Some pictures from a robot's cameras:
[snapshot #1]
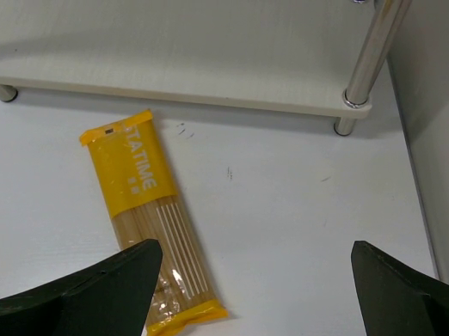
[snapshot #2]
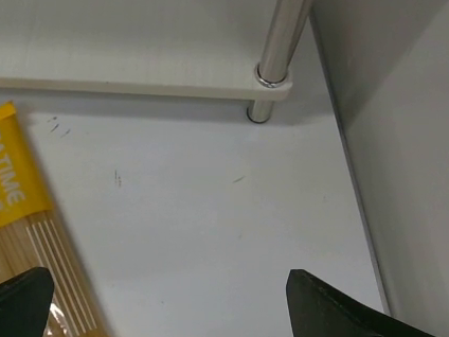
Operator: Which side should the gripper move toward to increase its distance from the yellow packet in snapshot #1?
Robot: Right.
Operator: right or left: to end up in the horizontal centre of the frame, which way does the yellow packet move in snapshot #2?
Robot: Right.
